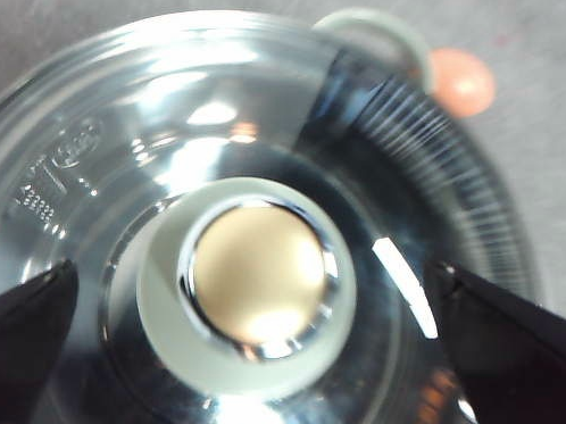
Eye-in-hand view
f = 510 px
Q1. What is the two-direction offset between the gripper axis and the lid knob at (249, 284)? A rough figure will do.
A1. Left by 0 cm, down by 1 cm.

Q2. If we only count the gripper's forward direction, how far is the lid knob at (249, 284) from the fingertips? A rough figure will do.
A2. 1 cm.

